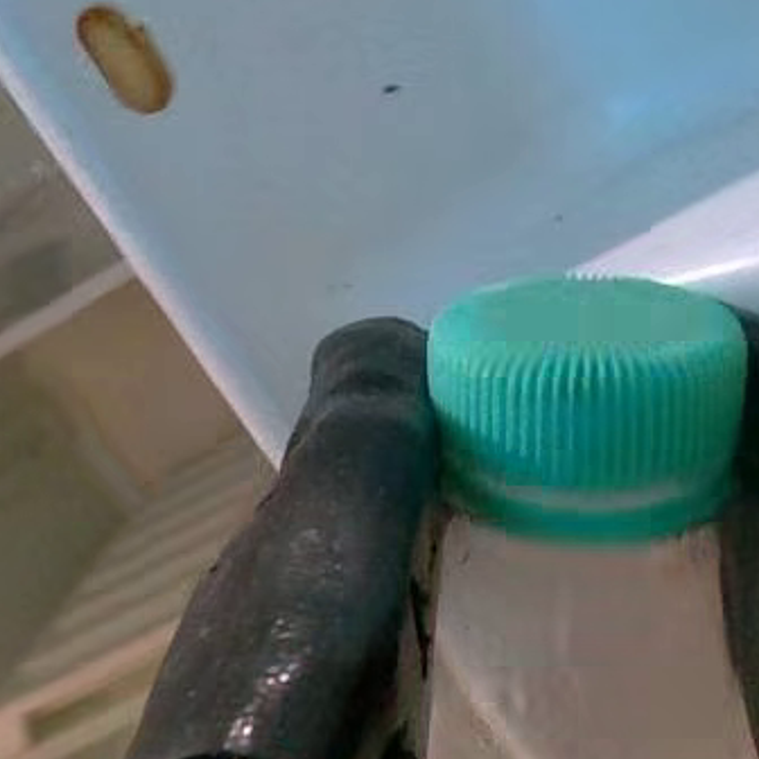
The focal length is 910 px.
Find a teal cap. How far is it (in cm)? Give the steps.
Location: (590, 382)
Endpoints: (432, 403), (741, 415)
Size in pixels = sqrt((741 - 432)^2 + (415 - 403)^2) = 309 px
True size: about 2.7 cm
Distance = focal length * true size / size in pixels = 910 * 2.7 / 309 = 8.0 cm
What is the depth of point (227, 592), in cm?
6.0
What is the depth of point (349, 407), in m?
0.076
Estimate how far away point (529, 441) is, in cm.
7.6
